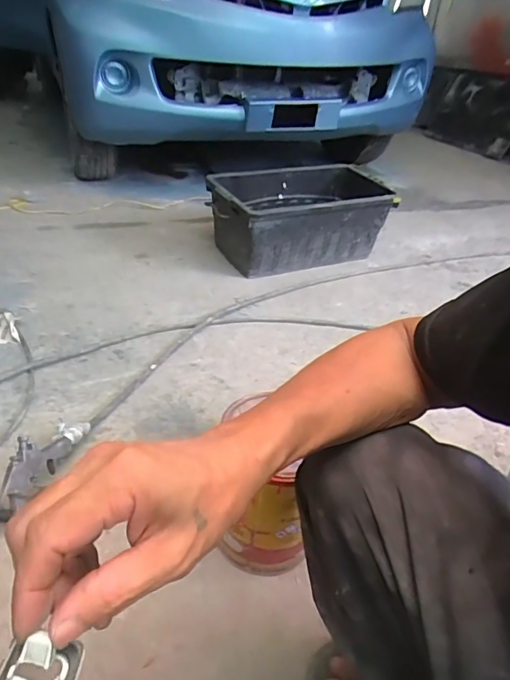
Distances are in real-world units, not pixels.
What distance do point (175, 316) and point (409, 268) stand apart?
0.786m

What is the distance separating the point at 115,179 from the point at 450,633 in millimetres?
1881

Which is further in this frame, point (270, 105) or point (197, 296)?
point (270, 105)

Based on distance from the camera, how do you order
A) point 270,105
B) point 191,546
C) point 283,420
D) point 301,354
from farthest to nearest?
1. point 270,105
2. point 301,354
3. point 283,420
4. point 191,546

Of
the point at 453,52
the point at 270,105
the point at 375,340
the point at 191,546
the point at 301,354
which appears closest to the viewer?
the point at 191,546

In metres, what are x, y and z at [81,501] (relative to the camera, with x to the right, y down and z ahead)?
(-0.078, 0.072, 0.210)

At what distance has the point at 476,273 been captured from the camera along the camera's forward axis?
1.518m

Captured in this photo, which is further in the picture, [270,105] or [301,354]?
[270,105]

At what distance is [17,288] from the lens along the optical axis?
1244mm

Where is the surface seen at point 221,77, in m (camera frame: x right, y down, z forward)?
(-0.103, -0.812, 1.429)

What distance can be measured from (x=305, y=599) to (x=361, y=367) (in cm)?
45.3

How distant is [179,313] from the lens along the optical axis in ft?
4.143

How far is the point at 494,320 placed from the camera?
0.310 m

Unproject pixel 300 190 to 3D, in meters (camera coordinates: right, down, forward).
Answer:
(0.145, -0.483, 1.510)

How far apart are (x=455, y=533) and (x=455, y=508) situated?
17 mm

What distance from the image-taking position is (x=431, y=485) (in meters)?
0.346

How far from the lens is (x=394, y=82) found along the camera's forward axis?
5.612ft

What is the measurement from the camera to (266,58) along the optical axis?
1.381 meters

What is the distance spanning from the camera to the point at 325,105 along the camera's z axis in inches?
63.91

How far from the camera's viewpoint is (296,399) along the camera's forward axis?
0.331 m

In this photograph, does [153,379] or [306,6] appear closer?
[153,379]

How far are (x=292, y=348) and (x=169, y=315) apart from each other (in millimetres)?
343

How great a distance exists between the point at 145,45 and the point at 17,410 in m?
1.080
